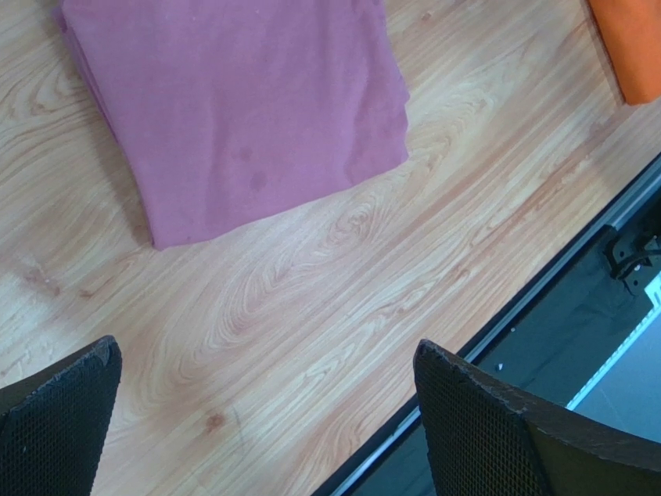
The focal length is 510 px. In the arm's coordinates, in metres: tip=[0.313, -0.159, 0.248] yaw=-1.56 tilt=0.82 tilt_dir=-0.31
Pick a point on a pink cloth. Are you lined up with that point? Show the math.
Pink cloth: at (248, 91)
Spot straight below the gripper: (164, 278)
Offset right in the image ≈ 0.063 m
Offset up in the image ≈ 0.139 m
Image right, in the arm's axes = (cos(yaw), sin(yaw)) = (cos(-1.56), sin(-1.56)) = (0.011, -1.000)
Image up, in the arm's axes = (-sin(yaw), cos(yaw)) = (1.000, 0.011)
Move = offset right * image right + offset up * image up = 0.063 * (0.011, -1.000) + 0.139 * (1.000, 0.011) = (0.140, -0.061) m
Goal = tip + move = (0.313, -0.159) + (0.140, -0.061) = (0.453, -0.220) m
Distance to move = sqrt(0.140^2 + (-0.061)^2) = 0.153 m
Lined up (within 0.02 m)? 0.153 >= 0.02, so no
